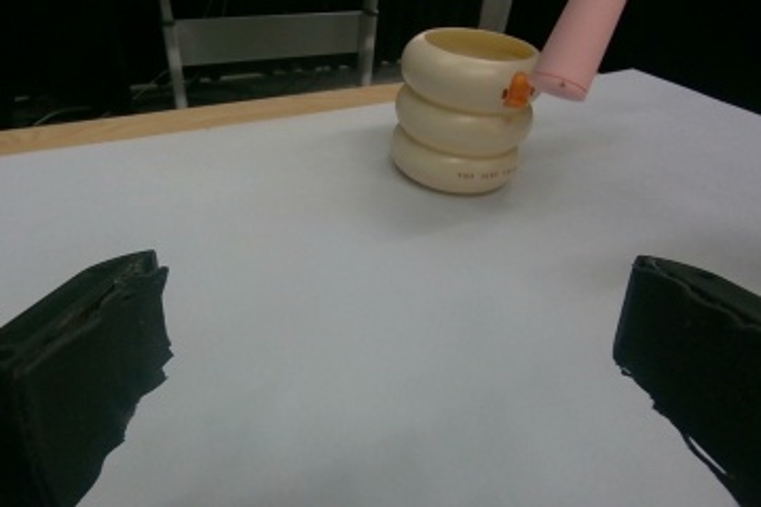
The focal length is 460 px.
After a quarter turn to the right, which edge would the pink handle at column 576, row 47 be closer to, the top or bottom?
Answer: Bottom.
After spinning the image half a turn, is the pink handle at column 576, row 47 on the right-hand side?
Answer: No.
